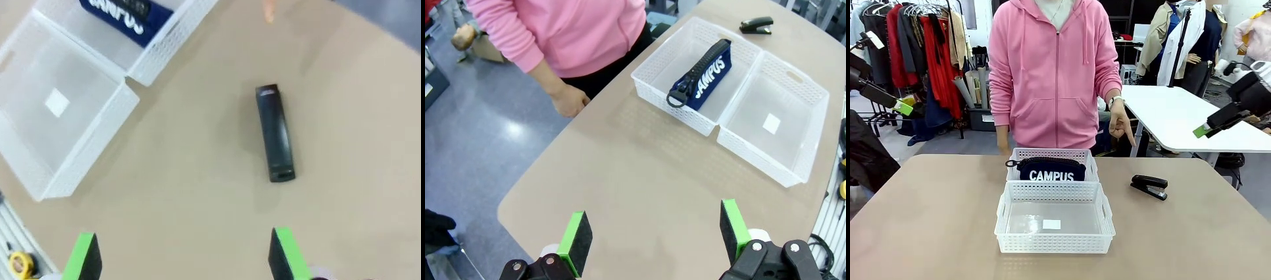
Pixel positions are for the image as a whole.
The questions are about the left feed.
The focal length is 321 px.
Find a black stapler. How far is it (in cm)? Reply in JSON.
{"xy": [276, 133], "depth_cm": 36.3}
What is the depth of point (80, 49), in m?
0.479
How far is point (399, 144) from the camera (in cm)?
34.6
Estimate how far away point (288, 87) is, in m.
0.410
